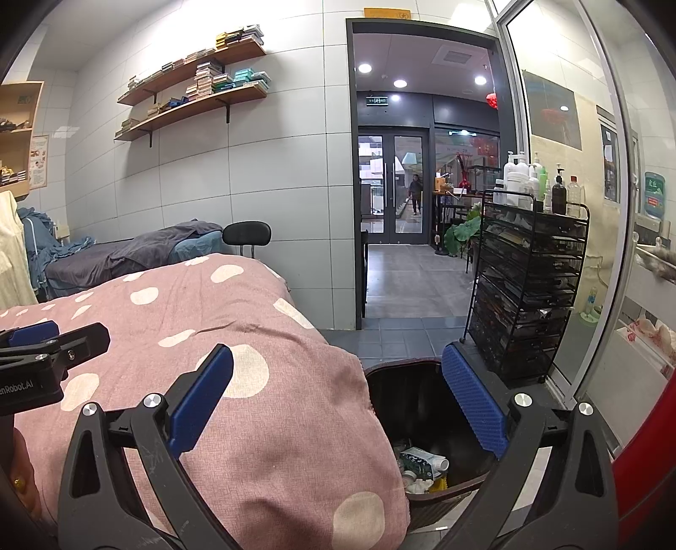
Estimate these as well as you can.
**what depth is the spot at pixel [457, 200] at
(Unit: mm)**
3897

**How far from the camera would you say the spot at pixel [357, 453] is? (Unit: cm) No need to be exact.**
19

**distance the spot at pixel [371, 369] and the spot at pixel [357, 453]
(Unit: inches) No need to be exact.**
12

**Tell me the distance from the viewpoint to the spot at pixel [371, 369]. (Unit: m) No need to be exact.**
0.48

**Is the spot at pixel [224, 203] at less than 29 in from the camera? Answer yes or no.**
No.

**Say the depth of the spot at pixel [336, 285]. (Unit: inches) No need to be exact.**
61

